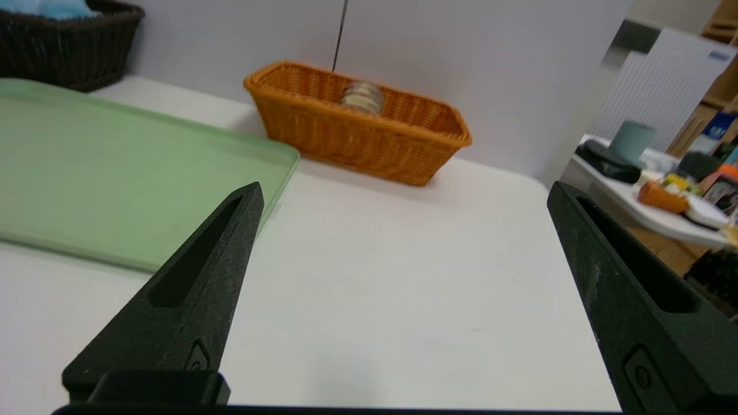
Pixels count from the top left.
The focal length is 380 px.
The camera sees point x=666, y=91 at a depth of 133 cm.
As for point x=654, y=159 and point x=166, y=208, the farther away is point x=654, y=159.
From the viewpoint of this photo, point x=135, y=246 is 29 cm away.
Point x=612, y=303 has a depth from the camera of 8 cm.
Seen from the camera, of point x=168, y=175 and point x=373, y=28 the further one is point x=373, y=28.
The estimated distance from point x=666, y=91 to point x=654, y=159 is 65 cm.
